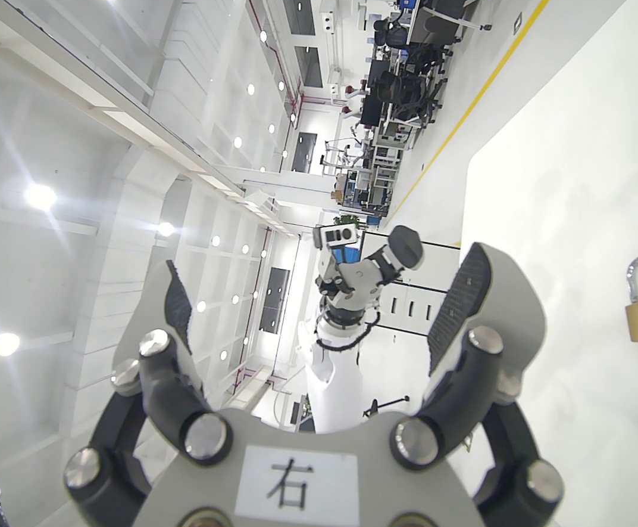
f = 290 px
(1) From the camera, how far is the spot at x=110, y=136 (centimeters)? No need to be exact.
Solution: 292 centimeters
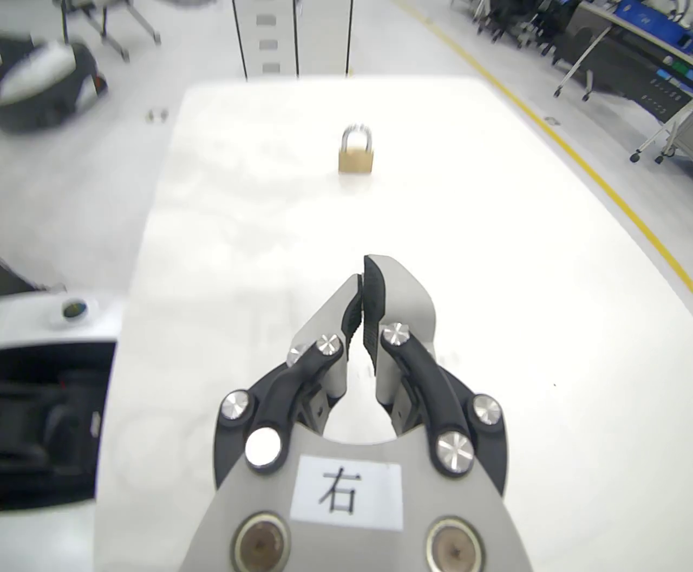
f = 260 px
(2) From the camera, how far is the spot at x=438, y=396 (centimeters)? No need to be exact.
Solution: 7 centimeters
